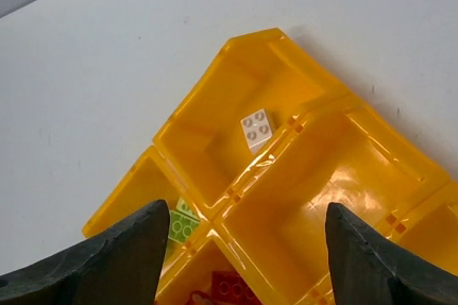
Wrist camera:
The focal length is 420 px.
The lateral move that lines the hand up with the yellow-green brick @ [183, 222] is 8.6 cm left.
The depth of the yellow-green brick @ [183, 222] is 48.6 cm.
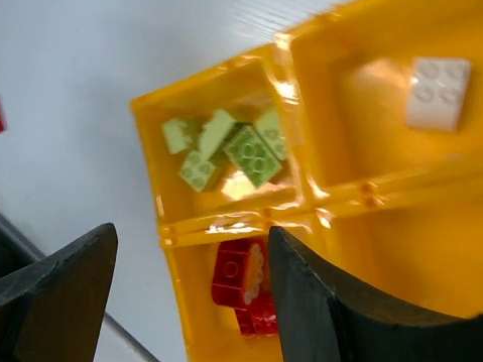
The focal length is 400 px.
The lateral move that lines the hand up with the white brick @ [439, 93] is 16.2 cm right.
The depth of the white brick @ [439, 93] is 26.3 cm.
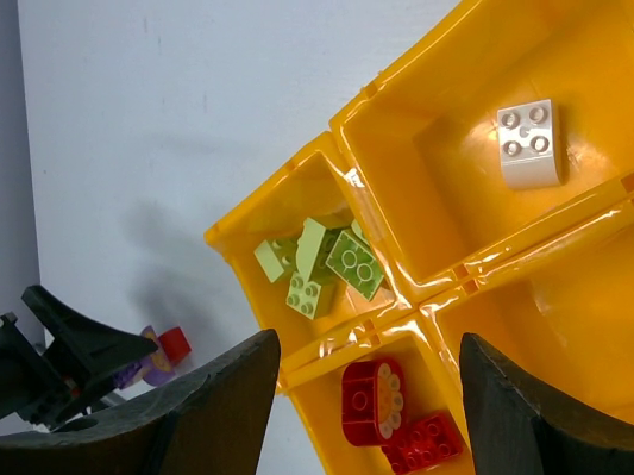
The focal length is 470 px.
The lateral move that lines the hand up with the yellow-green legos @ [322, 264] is 4.3 cm left.
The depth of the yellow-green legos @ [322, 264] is 36.3 cm.
